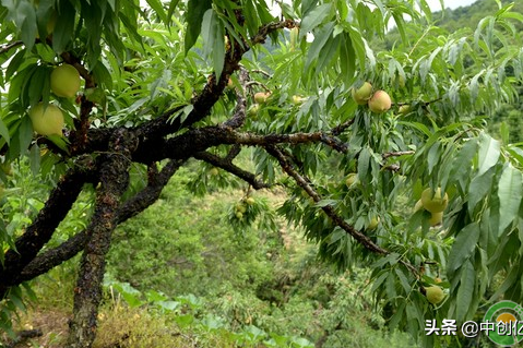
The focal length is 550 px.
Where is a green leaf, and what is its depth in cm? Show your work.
Pixel: (509, 196)
Edges: (500, 235), (512, 166)
Apparent size = sqrt((512 - 500)^2 + (235 - 166)^2) = 70 px
True size ≈ 11.8 cm
Distance from the camera = focal length * true size / apparent size = 550 * 11.8 / 70 = 92.7 cm
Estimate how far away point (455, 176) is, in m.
1.035
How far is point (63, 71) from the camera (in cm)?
113.9
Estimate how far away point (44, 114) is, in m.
1.167
